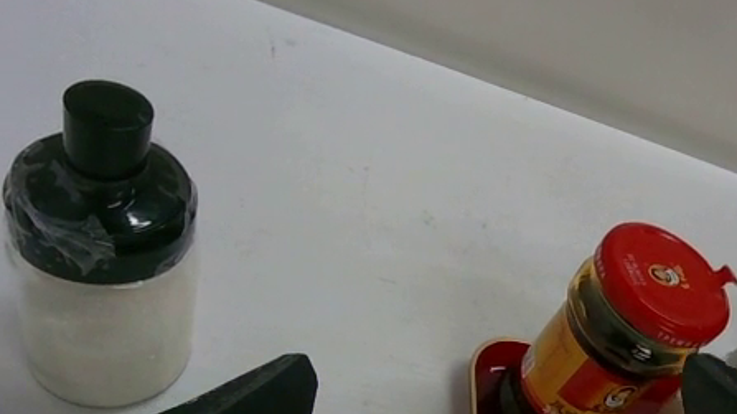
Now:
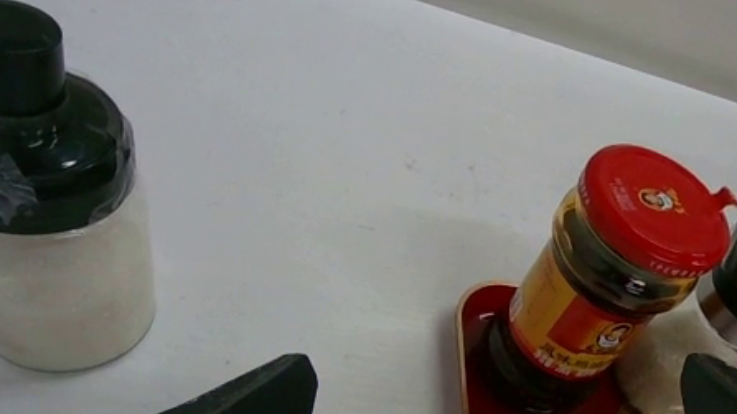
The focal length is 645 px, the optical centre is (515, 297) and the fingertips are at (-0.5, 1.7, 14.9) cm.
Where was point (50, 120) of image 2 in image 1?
[130, 184]
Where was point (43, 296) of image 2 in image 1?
[98, 338]
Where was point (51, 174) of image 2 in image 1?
[130, 232]
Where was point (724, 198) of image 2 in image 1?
[725, 276]
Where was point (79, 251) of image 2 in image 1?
[139, 300]
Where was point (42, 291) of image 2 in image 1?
[97, 333]
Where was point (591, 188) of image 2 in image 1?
[606, 263]
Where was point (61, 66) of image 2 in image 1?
[148, 139]
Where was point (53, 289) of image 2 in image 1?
[108, 332]
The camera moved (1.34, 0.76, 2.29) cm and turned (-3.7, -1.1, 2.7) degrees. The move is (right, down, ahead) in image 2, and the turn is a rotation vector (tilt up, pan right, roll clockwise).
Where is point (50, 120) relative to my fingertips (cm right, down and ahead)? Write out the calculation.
Match in image 1: (130, 184)
Lens distortion: small
Corrected for the turn = (130, 184) rotated by (3.7, 1.1, -2.7) degrees = (136, 160)
Shift in x = 136 - 50 = 86 px
Pixels from centre = 136 - 515 = -379 px
Depth = (focal length · move right - pixels from centre · move ahead) / shift = (645 · 1.34 - (-379) · 2.29) / 86 = (864.3 - (-867.91)) / 86 = 1732.21 / 86 = 20.1 cm
Right of the camera ≈ -14.7 cm
Down from the camera ≈ -5.6 cm
From the fingertips = (right, down, depth) - fingertips = (-14.7, -5.6, 20.1) - (-0.5, 1.7, 14.9) = (-14.2, -7.3, 5.2) cm
Would the fingertips close on that exact spot? no
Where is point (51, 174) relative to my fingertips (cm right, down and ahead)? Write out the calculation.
Match in image 1: (130, 232)
Lens distortion: small
Corrected for the turn = (130, 232) rotated by (3.7, 1.1, -2.7) degrees = (140, 209)
Shift in x = 140 - 51 = 89 px
Pixels from centre = 140 - 515 = -375 px
Depth = (focal length · move right - pixels from centre · move ahead) / shift = (645 · 1.34 - (-375) · 2.29) / 89 = (864.3 - (-858.75)) / 89 = 1723.05 / 89 = 19.4 cm
Right of the camera ≈ -14.2 cm
Down from the camera ≈ -3.8 cm
From the fingertips = (right, down, depth) - fingertips = (-14.2, -3.8, 19.4) - (-0.5, 1.7, 14.9) = (-13.7, -5.5, 4.5) cm
Would the fingertips close on that exact spot? no
